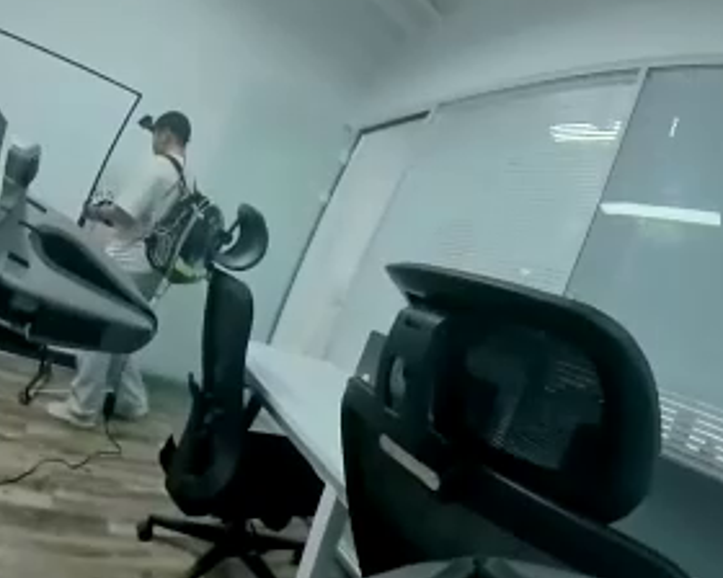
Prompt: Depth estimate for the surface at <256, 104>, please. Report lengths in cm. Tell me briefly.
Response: In this image, the depth of the surface at <256, 104> is roughly 303.9 cm.

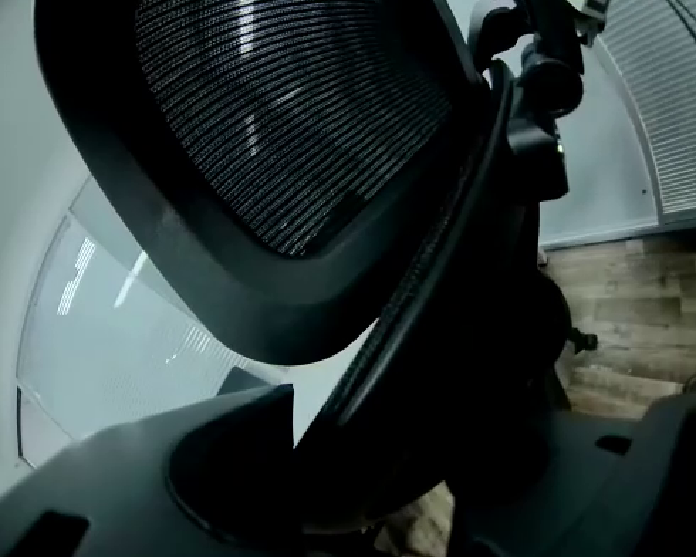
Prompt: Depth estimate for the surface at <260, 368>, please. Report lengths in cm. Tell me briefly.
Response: In this image, the depth of the surface at <260, 368> is roughly 105.5 cm.

